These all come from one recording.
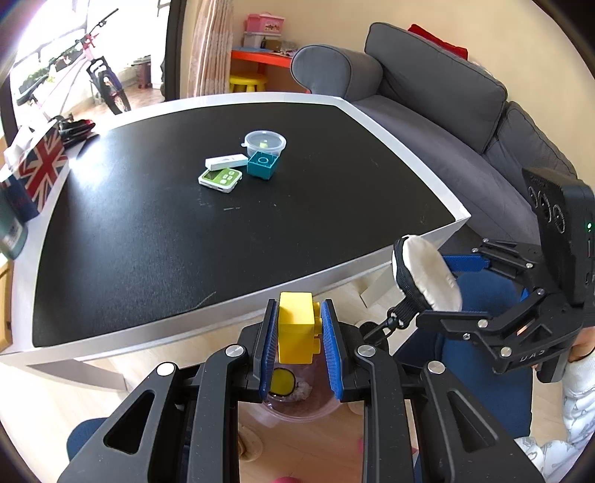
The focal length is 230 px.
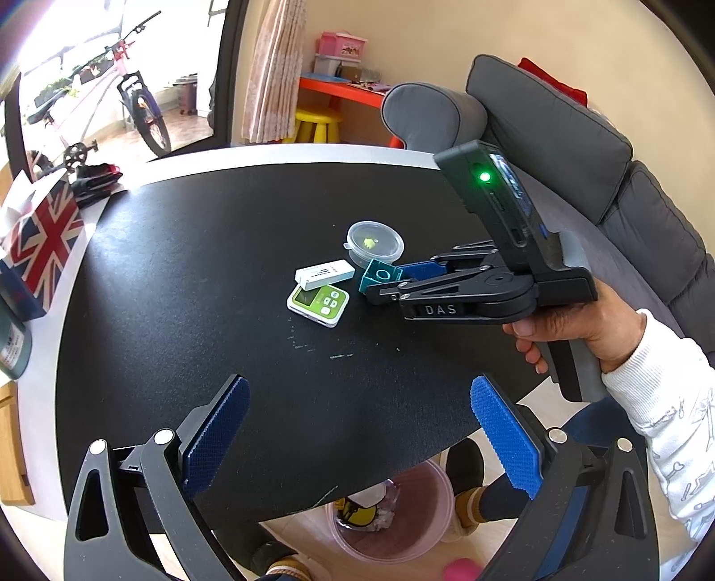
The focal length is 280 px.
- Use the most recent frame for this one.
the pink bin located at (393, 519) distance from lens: 46 centimeters
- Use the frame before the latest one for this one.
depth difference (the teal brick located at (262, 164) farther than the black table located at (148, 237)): 7 centimeters
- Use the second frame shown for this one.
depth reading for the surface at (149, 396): 15 centimeters
